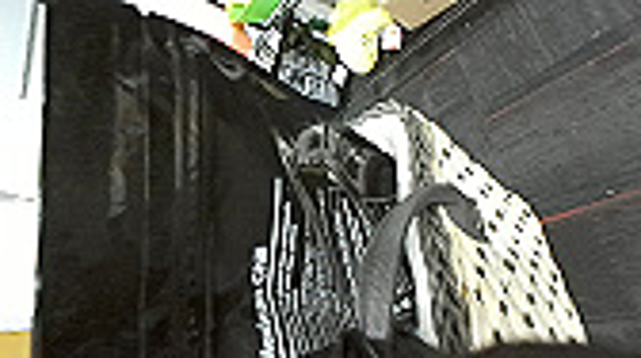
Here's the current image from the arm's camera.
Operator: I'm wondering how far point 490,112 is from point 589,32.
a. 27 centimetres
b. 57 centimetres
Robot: a. 27 centimetres
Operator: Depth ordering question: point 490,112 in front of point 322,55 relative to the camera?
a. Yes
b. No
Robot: a. Yes
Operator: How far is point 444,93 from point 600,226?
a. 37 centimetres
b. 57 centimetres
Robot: b. 57 centimetres
